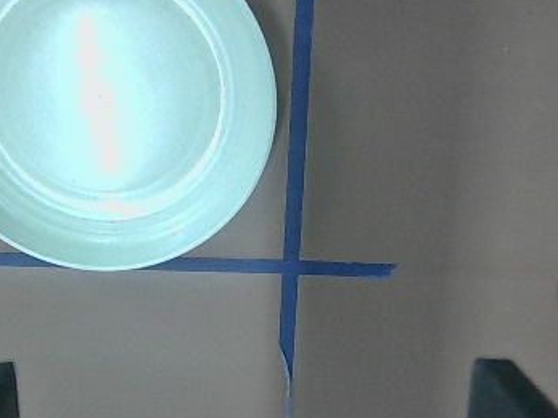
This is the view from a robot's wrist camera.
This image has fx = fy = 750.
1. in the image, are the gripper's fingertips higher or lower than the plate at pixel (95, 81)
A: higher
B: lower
B
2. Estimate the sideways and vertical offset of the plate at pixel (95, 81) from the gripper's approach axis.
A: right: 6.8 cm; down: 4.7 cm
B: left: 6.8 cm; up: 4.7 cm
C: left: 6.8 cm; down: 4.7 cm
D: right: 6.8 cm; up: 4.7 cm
B
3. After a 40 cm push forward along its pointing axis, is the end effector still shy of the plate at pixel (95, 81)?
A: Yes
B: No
B
